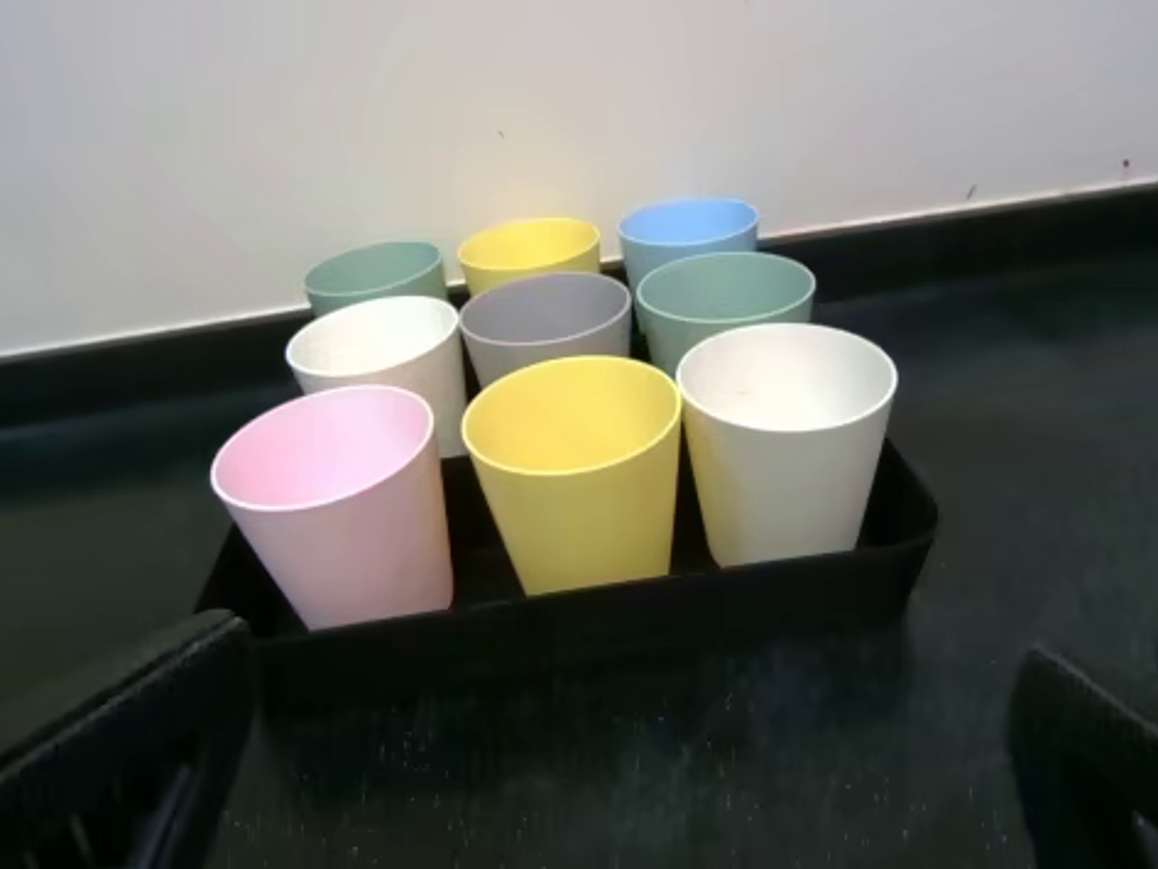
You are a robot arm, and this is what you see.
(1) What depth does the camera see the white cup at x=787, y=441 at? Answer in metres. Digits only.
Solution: 0.240
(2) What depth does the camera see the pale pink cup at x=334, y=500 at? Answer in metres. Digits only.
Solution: 0.238
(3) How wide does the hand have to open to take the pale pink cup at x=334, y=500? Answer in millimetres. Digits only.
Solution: 68
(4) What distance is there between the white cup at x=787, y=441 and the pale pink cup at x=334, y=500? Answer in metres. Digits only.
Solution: 0.138
